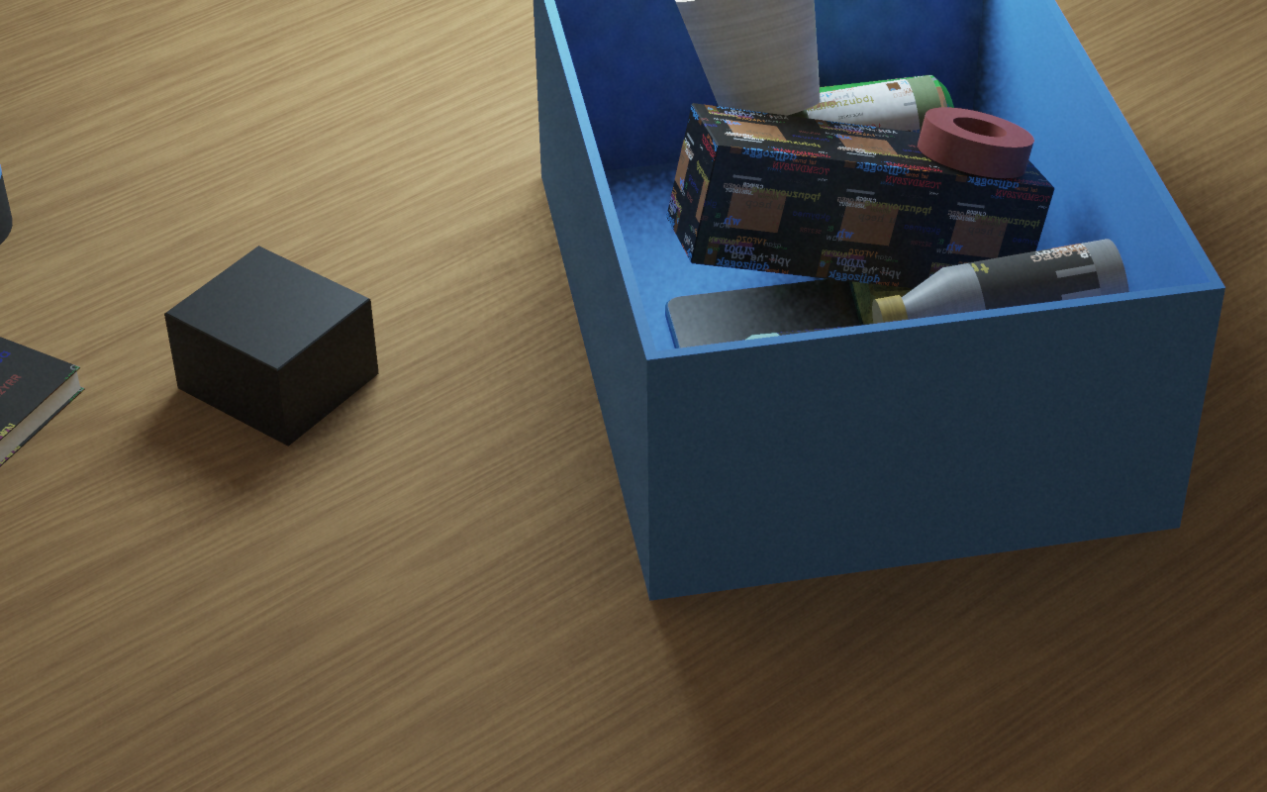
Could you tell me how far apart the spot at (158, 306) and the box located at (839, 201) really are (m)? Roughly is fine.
0.4
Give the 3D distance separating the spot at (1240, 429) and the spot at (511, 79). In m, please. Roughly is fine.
0.6
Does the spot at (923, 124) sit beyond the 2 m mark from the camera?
No
